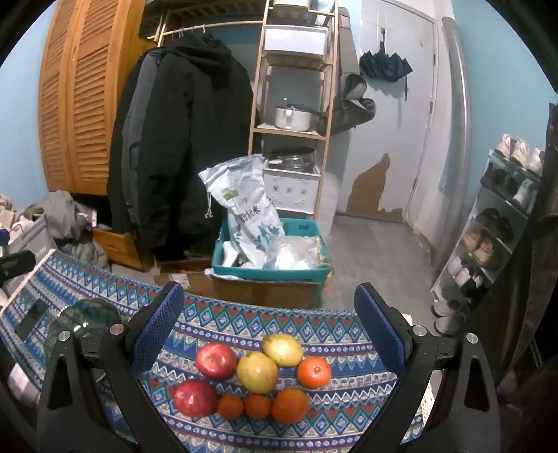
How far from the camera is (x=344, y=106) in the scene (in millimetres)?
709

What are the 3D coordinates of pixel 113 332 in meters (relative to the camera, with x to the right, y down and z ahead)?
(-0.062, 0.042, 0.061)

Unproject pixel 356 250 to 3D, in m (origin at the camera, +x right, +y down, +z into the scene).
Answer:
(0.569, 0.164, 1.324)

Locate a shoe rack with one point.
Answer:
(495,227)

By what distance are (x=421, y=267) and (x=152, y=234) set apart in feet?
5.080

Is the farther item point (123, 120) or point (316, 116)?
point (316, 116)

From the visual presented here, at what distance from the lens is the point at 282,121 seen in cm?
76.6

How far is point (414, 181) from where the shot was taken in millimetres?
1504

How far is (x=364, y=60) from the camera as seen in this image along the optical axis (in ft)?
3.373

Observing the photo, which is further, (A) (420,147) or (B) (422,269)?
(A) (420,147)

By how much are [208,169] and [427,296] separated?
1286mm

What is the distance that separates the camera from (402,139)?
135.4 cm

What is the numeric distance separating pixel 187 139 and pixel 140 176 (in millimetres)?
188

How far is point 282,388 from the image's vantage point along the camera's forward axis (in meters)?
0.311

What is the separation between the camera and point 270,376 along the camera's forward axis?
0.287 meters

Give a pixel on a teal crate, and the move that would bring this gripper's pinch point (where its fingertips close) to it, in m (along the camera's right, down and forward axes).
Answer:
(272, 274), offset (0.007, 0.102, 0.473)

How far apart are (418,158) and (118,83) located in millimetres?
1988

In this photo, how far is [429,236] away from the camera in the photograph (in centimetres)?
138.9

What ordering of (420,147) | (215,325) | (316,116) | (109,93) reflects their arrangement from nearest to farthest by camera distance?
1. (215,325)
2. (109,93)
3. (316,116)
4. (420,147)
